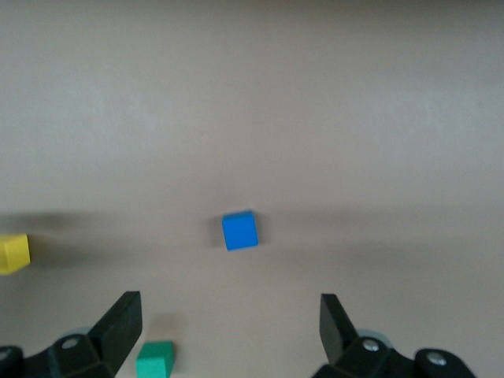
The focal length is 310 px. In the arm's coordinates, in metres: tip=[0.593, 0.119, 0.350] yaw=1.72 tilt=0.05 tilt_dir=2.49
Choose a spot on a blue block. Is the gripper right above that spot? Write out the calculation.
Blue block: pixel (239, 224)
Spot straight below the gripper: (238, 208)
Gap right in the picture ≈ 0.001 m
Gap up in the picture ≈ -0.018 m
Picture right, in the arm's axes = (cos(yaw), sin(yaw)) = (cos(1.72), sin(1.72)) = (-0.149, 0.989)
Picture up, in the arm's axes = (-sin(yaw), cos(yaw)) = (-0.989, -0.149)
Move = gap right · picture right + gap up · picture up = 0.001 · (-0.149, 0.989) + (-0.018) · (-0.989, -0.149) = (0.018, 0.004) m
Target = tip + move = (0.593, 0.119) + (0.018, 0.004) = (0.611, 0.123) m
Length of the move = √(0.018² + 0.004²) = 0.018 m
Lined up (within 0.02 m)? 0.018 < 0.02, so yes
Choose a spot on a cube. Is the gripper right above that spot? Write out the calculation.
Cube: pixel (156, 358)
Spot straight below the gripper: (238, 208)
Gap right in the picture ≈ -0.140 m
Gap up in the picture ≈ -0.243 m
Picture right, in the arm's axes = (cos(yaw), sin(yaw)) = (cos(1.72), sin(1.72)) = (-0.149, 0.989)
Picture up, in the arm's axes = (-sin(yaw), cos(yaw)) = (-0.989, -0.149)
Move = gap right · picture right + gap up · picture up = -0.140 · (-0.149, 0.989) + (-0.243) · (-0.989, -0.149) = (0.261, -0.102) m
Target = tip + move = (0.593, 0.119) + (0.261, -0.102) = (0.854, 0.017) m
Length of the move = √(0.261² + (-0.102)²) = 0.280 m
Lined up (within 0.02 m)? 0.280 ≥ 0.02, so no
